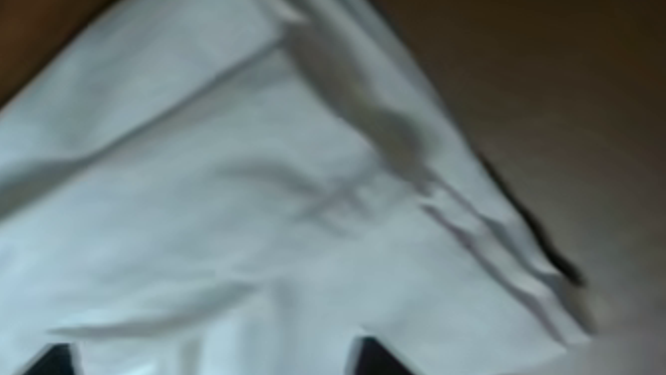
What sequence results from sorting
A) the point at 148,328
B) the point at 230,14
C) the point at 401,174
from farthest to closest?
the point at 148,328, the point at 401,174, the point at 230,14

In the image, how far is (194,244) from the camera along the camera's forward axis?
0.701 ft

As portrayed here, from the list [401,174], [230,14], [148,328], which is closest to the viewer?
[230,14]

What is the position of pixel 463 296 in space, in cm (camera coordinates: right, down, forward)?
(4.0, 3.5, 22.2)

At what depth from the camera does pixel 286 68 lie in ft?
0.595

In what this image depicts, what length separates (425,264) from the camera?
21.9 centimetres

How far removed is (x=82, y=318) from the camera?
23.7 centimetres

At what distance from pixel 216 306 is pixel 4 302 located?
0.093 m

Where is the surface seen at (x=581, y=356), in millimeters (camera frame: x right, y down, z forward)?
(77, 54, 228)

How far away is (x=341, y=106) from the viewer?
191 mm

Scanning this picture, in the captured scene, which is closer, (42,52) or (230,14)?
(230,14)

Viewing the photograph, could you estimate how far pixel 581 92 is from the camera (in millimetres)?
190

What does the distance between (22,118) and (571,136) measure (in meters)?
0.179

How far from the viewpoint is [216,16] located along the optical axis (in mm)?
182

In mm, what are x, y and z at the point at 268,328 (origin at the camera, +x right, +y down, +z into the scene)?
(-25, 52, 240)

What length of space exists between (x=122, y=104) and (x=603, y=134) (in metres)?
0.142

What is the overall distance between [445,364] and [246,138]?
0.107m

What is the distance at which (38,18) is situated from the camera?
204 mm

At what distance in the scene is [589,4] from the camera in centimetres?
17.9

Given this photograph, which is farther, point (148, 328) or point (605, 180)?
point (148, 328)

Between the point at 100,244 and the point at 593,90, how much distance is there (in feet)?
0.524

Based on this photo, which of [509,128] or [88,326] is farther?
[88,326]
